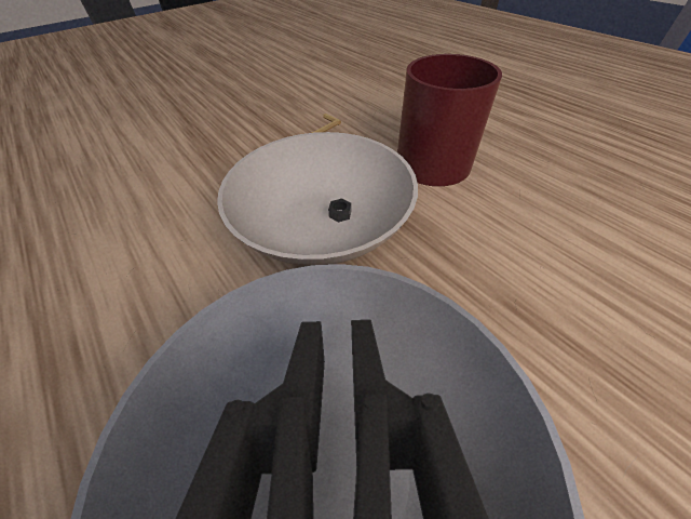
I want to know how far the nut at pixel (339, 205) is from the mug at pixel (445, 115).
roughly 9.9 cm
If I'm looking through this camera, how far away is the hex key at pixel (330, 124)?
roughly 33.3 cm
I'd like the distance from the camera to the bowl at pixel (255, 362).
roughly 16.0 cm
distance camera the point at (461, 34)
roughly 52.0 cm
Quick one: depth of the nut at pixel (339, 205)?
roughly 24.6 cm
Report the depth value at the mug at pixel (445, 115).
roughly 22.4 cm
